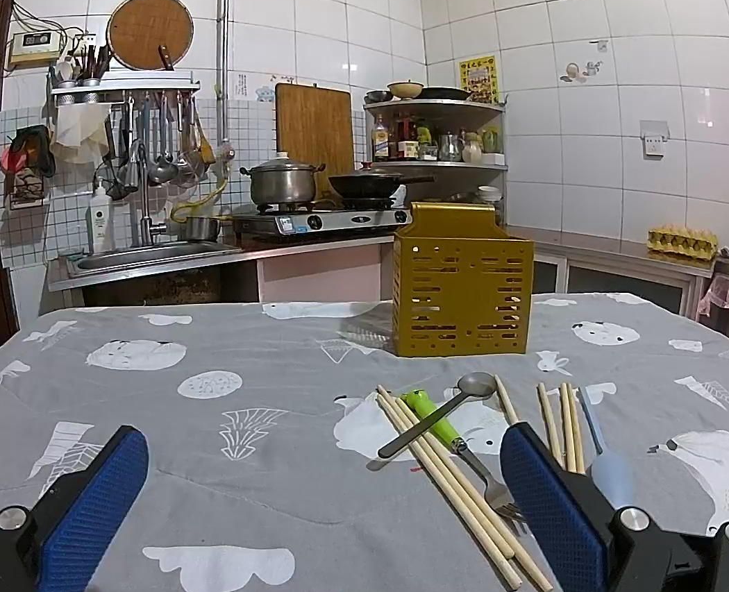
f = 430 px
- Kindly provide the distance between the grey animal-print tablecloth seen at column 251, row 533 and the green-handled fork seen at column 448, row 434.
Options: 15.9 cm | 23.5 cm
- 15.9 cm
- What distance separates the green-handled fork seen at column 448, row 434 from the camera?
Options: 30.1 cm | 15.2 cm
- 30.1 cm
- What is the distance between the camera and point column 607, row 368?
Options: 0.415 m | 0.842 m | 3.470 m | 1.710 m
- 0.415 m
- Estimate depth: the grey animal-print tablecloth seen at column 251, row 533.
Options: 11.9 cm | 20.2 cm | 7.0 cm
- 20.2 cm
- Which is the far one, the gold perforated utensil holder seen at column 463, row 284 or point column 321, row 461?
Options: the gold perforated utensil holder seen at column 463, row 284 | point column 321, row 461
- the gold perforated utensil holder seen at column 463, row 284
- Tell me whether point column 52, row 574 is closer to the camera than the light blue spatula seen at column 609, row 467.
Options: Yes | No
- Yes
